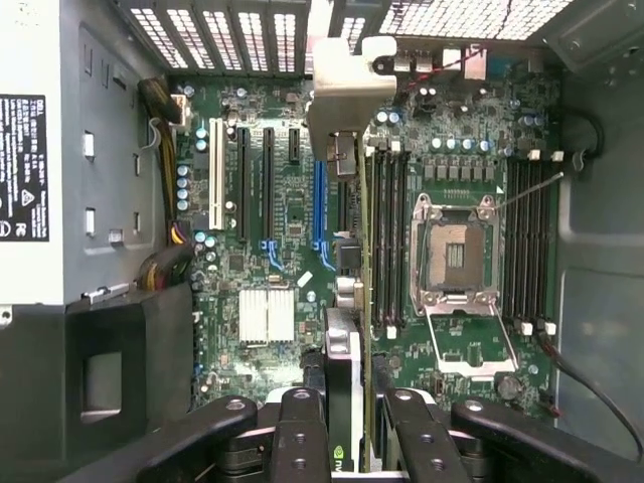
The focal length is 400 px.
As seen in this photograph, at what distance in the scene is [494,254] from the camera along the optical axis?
0.337 m

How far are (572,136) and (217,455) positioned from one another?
36.0 centimetres

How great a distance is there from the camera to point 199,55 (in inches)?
11.14

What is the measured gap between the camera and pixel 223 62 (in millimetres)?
294

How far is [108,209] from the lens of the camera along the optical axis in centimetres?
22.1

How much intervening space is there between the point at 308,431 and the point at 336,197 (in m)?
0.252

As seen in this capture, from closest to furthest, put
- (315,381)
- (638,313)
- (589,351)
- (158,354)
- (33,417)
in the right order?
(315,381), (33,417), (158,354), (638,313), (589,351)

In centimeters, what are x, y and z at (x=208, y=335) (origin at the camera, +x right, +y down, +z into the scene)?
(-9.2, 7.3, 32.5)

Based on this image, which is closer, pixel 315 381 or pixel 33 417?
pixel 315 381

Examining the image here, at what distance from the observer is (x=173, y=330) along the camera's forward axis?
0.847 ft

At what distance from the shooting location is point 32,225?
0.174m

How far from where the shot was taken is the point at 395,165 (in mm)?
325

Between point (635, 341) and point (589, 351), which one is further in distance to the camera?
point (589, 351)

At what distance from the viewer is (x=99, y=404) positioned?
0.633 ft

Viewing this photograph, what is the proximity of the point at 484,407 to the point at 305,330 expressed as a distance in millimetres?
238

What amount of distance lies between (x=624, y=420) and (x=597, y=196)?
0.160m

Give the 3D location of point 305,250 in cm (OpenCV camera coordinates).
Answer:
(-1.3, 0.3, 32.7)

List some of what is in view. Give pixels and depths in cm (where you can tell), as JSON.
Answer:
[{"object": "gpu", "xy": [341, 372], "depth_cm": 12.8}, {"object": "empty processor socket", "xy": [453, 252], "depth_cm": 33.5}, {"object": "pale metal bracket", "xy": [348, 101]}]
